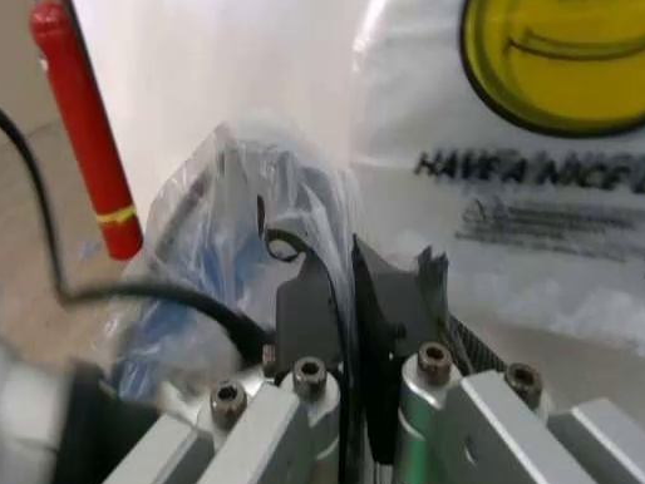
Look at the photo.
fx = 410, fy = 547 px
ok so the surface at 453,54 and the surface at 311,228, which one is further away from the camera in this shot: Farther: the surface at 453,54
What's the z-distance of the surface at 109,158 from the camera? About 0.82 meters.
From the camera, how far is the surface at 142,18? I'd say 0.60 meters.
